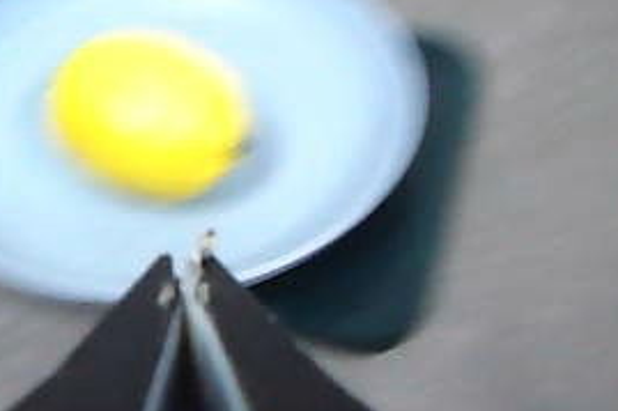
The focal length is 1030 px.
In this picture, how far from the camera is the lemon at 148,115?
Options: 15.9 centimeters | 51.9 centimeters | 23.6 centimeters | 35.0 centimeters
35.0 centimeters

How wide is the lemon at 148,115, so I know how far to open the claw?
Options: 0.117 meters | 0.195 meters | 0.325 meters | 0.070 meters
0.070 meters

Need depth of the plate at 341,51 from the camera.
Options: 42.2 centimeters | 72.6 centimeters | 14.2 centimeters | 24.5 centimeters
42.2 centimeters

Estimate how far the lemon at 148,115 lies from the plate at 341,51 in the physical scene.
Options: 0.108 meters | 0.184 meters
0.108 meters

